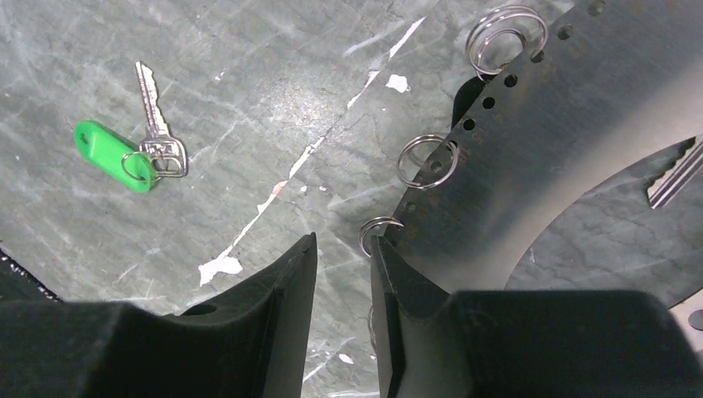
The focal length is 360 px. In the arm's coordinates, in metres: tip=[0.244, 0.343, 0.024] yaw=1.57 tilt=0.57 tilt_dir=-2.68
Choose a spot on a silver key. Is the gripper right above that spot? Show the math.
Silver key: pixel (670, 182)
Going straight down, the gripper lands at: (353, 229)
Gap right in the picture ≈ 0.113 m
Gap up in the picture ≈ 0.032 m
Picture right, in the arm's axes = (cos(yaw), sin(yaw)) = (cos(1.57), sin(1.57)) = (0.001, 1.000)
Picture up, in the arm's axes = (-sin(yaw), cos(yaw)) = (-1.000, 0.001)
Move = gap right × picture right + gap up × picture up = 0.113 × (0.001, 1.000) + 0.032 × (-1.000, 0.001) = (-0.032, 0.113) m
Goal = tip + move = (0.244, 0.343) + (-0.032, 0.113) = (0.212, 0.456) m
Distance to move = √((-0.032)² + 0.113²) = 0.117 m
Lined up (within 0.02 m)? 0.117 ≥ 0.02, so no
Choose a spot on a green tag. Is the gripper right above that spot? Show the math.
Green tag: pixel (104, 149)
Going straight down, the gripper lands at: (353, 229)
Gap right in the picture ≈ -0.126 m
Gap up in the picture ≈ 0.030 m
Picture right, in the arm's axes = (cos(yaw), sin(yaw)) = (cos(1.57), sin(1.57)) = (0.001, 1.000)
Picture up, in the arm's axes = (-sin(yaw), cos(yaw)) = (-1.000, 0.001)
Move = gap right × picture right + gap up × picture up = -0.126 × (0.001, 1.000) + 0.030 × (-1.000, 0.001) = (-0.030, -0.126) m
Goal = tip + move = (0.244, 0.343) + (-0.030, -0.126) = (0.214, 0.217) m
Distance to move = √((-0.030)² + (-0.126)²) = 0.130 m
Lined up (within 0.02 m)? 0.130 ≥ 0.02, so no
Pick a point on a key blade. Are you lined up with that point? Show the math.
Key blade: pixel (157, 124)
Going straight down, the gripper lands at: (353, 229)
Gap right in the picture ≈ -0.094 m
Gap up in the picture ≈ 0.043 m
Picture right, in the arm's axes = (cos(yaw), sin(yaw)) = (cos(1.57), sin(1.57)) = (0.001, 1.000)
Picture up, in the arm's axes = (-sin(yaw), cos(yaw)) = (-1.000, 0.001)
Move = gap right × picture right + gap up × picture up = -0.094 × (0.001, 1.000) + 0.043 × (-1.000, 0.001) = (-0.043, -0.094) m
Goal = tip + move = (0.244, 0.343) + (-0.043, -0.094) = (0.201, 0.249) m
Distance to move = √((-0.043)² + (-0.094)²) = 0.103 m
Lined up (within 0.02 m)? 0.103 ≥ 0.02, so no
